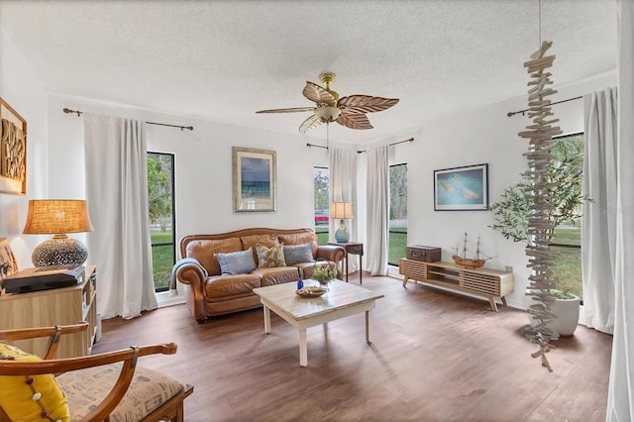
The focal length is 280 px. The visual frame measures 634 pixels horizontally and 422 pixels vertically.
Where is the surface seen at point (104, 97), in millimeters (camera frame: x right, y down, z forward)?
(-2614, -1395, 3498)

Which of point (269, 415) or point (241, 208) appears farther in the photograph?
point (241, 208)

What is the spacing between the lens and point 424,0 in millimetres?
1870

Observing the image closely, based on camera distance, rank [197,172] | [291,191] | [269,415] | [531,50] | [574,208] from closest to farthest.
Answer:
1. [269,415]
2. [531,50]
3. [574,208]
4. [197,172]
5. [291,191]

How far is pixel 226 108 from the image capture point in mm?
3883

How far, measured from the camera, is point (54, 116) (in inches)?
135

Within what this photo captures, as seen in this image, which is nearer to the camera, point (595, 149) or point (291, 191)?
point (595, 149)

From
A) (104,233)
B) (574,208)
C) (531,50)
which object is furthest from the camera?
(104,233)

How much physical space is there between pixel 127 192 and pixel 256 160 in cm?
193

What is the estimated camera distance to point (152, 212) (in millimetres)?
4207

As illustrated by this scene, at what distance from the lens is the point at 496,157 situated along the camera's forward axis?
388 centimetres

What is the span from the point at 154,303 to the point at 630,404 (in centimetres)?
444

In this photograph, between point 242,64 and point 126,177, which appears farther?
point 126,177

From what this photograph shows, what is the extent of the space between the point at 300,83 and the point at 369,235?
137 inches

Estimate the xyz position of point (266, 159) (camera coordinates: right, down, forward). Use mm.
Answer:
(-868, -885, 4934)

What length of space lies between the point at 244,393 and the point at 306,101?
10.4 feet

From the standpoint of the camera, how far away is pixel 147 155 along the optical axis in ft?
12.9

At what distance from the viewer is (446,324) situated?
10.5ft

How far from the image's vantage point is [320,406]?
1.90 meters

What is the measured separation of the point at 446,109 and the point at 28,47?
4582 mm

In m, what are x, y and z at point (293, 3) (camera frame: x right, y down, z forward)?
(-0.15, -1.37, 1.88)

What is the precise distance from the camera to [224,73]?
2.87 meters

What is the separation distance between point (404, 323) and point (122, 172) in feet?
13.0
